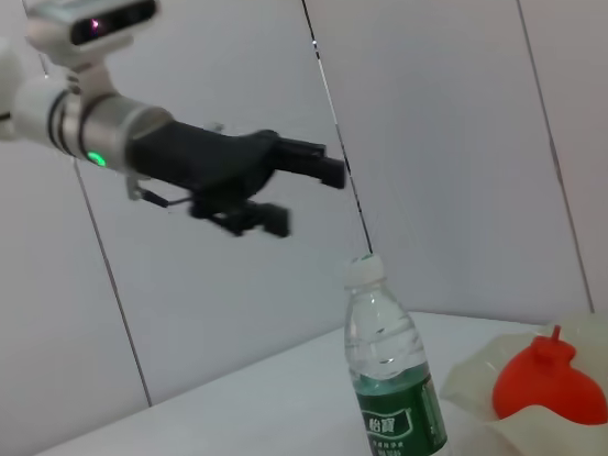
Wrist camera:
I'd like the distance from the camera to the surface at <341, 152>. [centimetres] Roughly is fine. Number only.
106

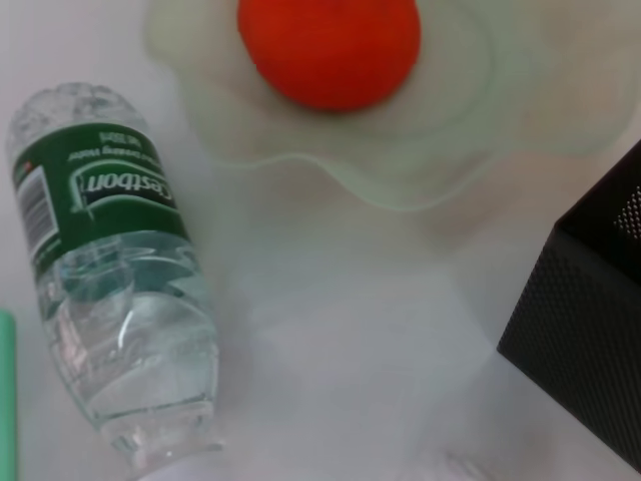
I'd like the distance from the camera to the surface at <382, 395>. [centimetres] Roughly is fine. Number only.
24

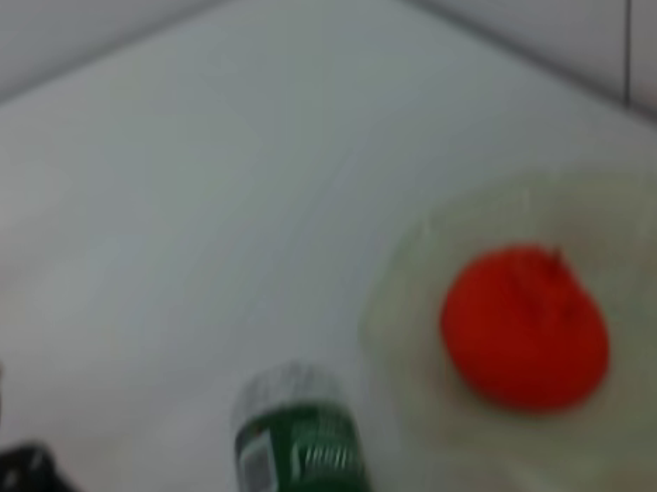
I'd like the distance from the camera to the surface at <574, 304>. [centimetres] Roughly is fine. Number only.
41

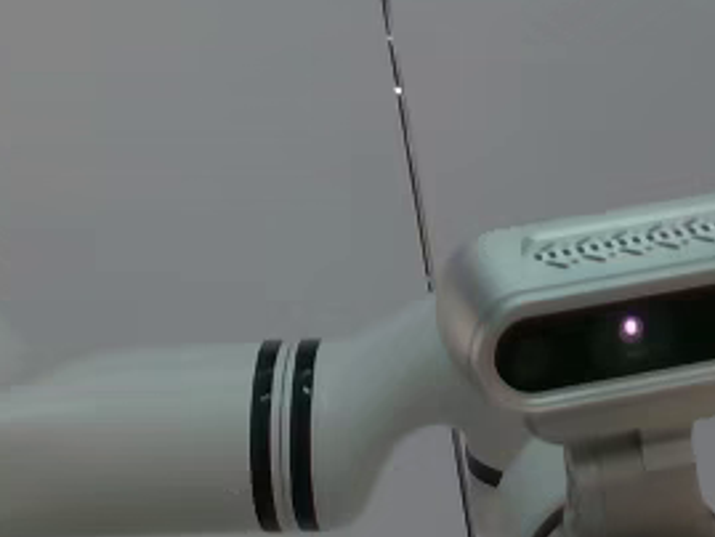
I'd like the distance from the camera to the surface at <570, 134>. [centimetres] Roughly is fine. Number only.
91

